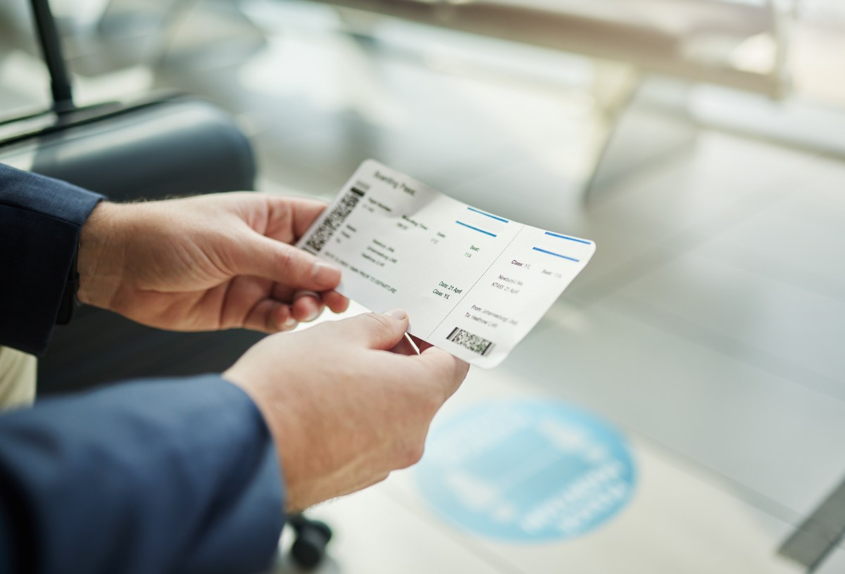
The estimate for the length of the white paper ticket at [444, 263] is 8.0 in.
